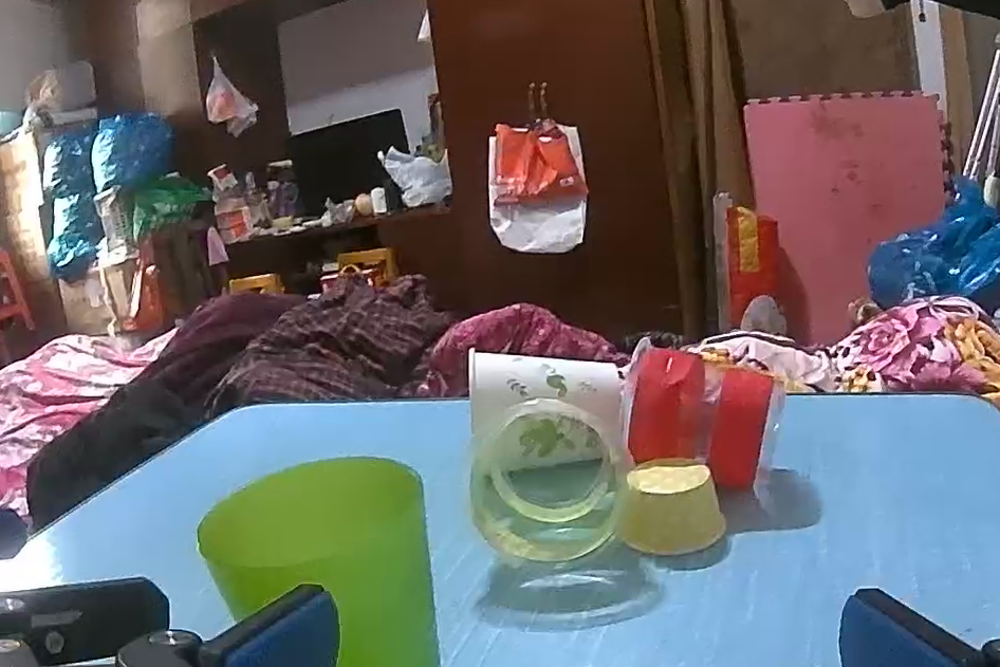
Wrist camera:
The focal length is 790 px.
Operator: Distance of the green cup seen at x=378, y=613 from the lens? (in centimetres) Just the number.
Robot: 22.2
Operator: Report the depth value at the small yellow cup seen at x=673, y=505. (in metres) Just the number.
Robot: 0.335
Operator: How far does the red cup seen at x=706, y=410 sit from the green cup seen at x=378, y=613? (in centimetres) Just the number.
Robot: 19.2
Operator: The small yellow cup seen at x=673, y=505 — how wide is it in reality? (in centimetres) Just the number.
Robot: 4.6
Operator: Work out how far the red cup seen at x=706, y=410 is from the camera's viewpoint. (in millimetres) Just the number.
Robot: 364
